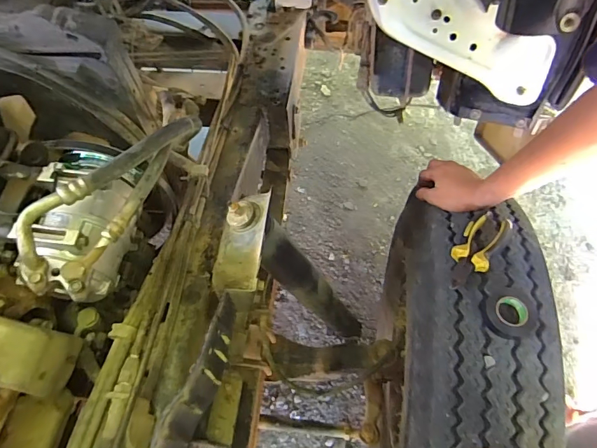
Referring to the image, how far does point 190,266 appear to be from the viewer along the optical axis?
686 mm

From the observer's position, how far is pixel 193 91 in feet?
3.38

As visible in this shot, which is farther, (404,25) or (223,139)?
(223,139)

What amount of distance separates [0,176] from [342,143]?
1.30 metres

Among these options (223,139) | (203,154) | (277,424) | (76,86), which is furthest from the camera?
(277,424)

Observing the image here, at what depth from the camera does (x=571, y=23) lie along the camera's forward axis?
627 mm

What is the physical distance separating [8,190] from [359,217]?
3.752 feet

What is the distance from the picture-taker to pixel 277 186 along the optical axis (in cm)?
111.6

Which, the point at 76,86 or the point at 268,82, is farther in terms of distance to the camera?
the point at 268,82

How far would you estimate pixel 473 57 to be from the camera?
715 millimetres

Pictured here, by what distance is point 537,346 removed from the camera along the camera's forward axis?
21.15 inches

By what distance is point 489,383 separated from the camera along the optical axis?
52.7cm

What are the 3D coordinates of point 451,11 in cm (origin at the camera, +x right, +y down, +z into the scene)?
(25.0, -34.6, 68.7)

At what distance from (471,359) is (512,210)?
281 millimetres

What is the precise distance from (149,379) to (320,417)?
75.9 cm

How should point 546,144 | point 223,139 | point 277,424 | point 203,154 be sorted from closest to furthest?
point 546,144
point 203,154
point 223,139
point 277,424

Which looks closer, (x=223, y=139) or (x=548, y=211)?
(x=223, y=139)

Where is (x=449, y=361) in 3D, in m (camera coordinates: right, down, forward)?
(0.196, 0.178, 0.547)

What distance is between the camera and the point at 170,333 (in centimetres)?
62.1

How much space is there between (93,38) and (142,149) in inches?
8.51

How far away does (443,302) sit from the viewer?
57.9cm

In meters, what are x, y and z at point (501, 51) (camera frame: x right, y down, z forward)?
(0.337, -0.287, 0.698)

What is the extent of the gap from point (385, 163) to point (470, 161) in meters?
0.32
